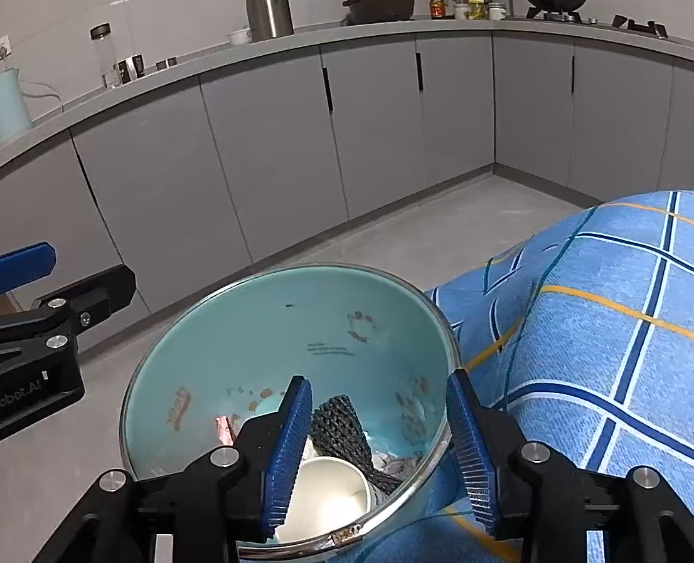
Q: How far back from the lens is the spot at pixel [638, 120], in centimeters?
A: Approximately 101.7 cm.
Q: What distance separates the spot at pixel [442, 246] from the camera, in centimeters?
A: It's 138.7 cm away.
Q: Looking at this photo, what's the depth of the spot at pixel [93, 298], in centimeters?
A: Approximately 12.8 cm.
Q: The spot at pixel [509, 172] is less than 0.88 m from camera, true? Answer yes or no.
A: No
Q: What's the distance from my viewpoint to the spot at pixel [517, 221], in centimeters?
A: It's about 144.3 cm away.
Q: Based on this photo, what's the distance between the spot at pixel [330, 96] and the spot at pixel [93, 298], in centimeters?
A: About 122.0 cm, straight-line.
